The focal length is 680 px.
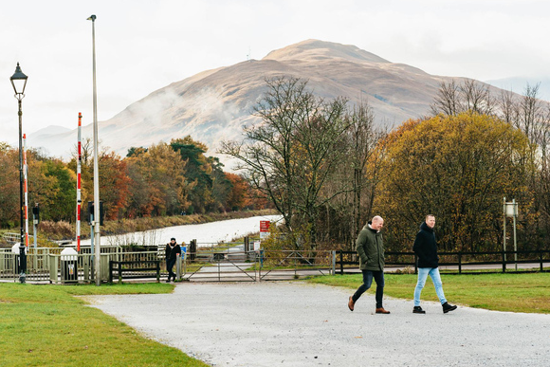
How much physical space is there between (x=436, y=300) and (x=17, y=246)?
17.9 metres

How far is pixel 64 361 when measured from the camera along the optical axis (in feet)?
31.3

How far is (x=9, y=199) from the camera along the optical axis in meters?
70.2

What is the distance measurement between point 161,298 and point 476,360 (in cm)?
1309

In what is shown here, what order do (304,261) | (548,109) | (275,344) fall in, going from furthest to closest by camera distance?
1. (548,109)
2. (304,261)
3. (275,344)

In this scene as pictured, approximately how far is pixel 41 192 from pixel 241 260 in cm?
4722

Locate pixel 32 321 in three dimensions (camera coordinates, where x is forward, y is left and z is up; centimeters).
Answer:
(1363, 477, -271)

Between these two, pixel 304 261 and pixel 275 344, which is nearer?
pixel 275 344

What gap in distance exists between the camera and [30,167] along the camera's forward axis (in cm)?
7593

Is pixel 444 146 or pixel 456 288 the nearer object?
pixel 456 288

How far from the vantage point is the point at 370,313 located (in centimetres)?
1590

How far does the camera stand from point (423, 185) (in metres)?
44.9

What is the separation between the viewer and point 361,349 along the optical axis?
1077 cm

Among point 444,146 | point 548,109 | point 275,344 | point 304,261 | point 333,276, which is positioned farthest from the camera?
point 548,109

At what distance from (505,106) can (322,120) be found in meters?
31.6

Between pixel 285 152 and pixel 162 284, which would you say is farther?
pixel 285 152

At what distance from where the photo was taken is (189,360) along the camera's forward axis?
965 centimetres

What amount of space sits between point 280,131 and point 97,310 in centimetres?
2621

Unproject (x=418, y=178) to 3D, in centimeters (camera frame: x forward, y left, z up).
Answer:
(4524, -965, 32)

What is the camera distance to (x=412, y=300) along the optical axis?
63.2 ft

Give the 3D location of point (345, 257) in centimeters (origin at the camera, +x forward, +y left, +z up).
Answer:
(3878, -404, -422)

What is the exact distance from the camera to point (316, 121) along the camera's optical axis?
45.0 meters

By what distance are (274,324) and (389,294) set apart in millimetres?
8046
